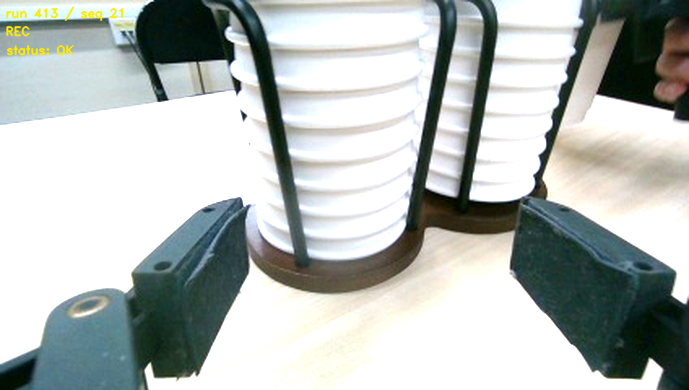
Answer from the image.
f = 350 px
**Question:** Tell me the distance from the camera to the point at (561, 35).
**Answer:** ~171 mm

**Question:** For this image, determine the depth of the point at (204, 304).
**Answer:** ~72 mm

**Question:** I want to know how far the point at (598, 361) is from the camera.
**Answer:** ~70 mm

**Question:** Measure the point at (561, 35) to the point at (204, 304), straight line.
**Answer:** ~195 mm

